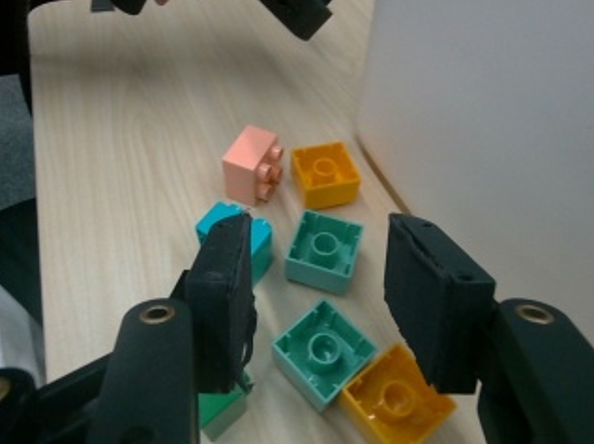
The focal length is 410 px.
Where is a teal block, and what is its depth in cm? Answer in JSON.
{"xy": [325, 349], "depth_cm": 17.4}
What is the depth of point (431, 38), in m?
0.166
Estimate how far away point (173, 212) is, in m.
0.234
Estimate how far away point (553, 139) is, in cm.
12.8
